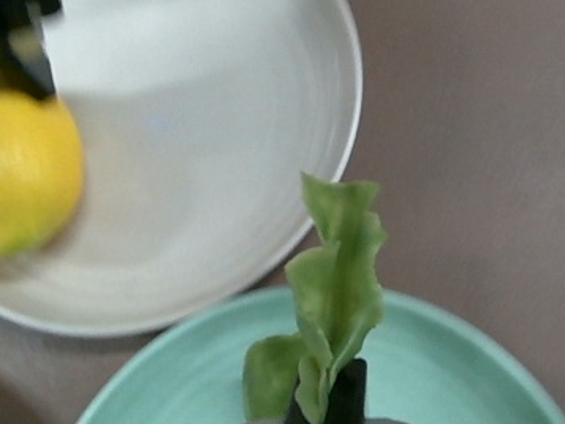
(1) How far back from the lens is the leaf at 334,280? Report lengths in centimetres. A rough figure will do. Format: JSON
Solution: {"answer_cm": 15}
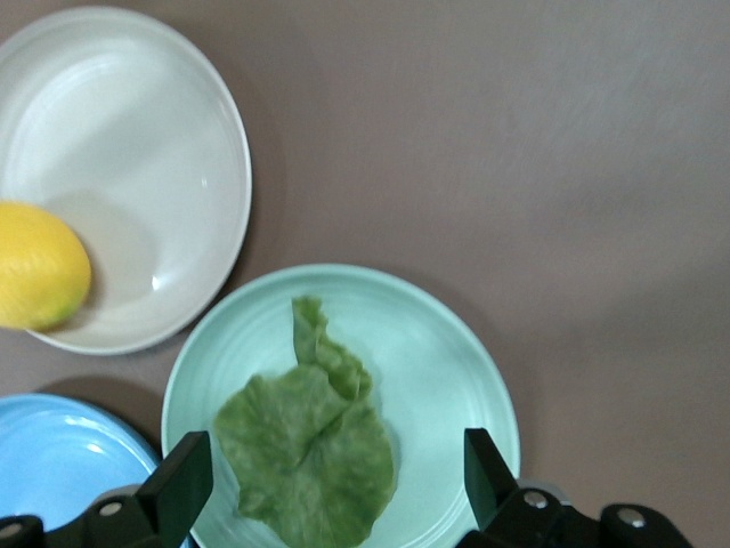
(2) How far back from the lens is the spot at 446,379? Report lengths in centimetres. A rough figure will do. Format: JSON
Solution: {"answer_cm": 24}
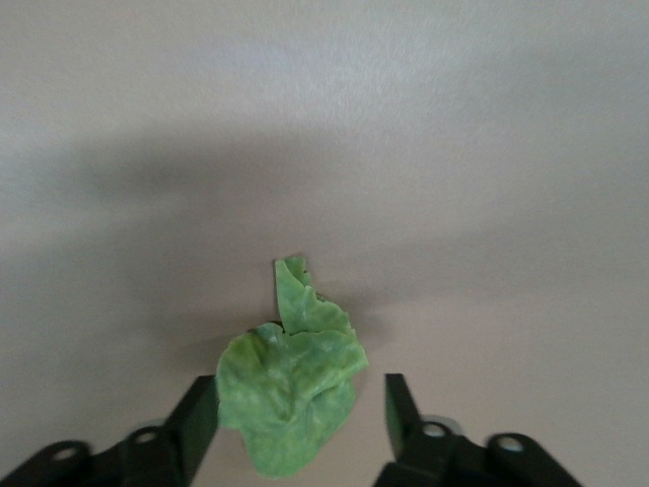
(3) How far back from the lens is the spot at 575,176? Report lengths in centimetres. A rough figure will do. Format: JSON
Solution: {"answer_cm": 22}
